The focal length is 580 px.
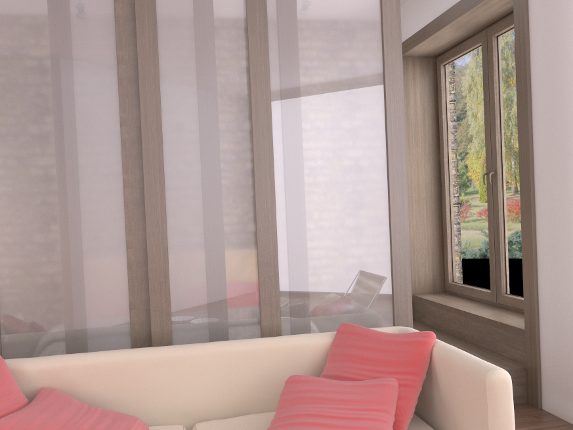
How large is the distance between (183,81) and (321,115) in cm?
71

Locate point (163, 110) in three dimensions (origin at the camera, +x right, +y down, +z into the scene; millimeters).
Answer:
(-603, -509, 2839)

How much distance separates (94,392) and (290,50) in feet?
6.07

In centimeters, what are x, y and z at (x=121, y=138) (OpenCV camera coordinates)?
(-81, -37, 283)

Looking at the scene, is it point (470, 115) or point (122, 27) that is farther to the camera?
point (470, 115)

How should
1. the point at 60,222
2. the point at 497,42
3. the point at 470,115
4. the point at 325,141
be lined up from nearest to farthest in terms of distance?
the point at 60,222, the point at 325,141, the point at 497,42, the point at 470,115

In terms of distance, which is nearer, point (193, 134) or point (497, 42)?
point (193, 134)

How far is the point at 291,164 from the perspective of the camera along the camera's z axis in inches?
115

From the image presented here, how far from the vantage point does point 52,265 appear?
2.77 m

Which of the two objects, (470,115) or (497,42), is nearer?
(497,42)

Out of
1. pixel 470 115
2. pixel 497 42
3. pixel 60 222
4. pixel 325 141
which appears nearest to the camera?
pixel 60 222

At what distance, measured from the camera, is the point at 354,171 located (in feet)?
9.81

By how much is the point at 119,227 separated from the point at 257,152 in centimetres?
77

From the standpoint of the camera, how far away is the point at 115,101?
2836 mm

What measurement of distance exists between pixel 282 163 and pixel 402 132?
2.15 ft

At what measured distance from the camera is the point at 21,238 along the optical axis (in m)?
2.74

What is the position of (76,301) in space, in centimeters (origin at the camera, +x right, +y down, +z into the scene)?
(-102, 42, 279)

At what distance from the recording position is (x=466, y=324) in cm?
464

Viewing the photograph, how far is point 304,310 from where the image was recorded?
2.93m

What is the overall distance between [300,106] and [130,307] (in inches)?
51.5

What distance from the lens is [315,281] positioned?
295 cm

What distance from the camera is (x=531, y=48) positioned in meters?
3.71

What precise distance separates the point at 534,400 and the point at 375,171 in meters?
1.98
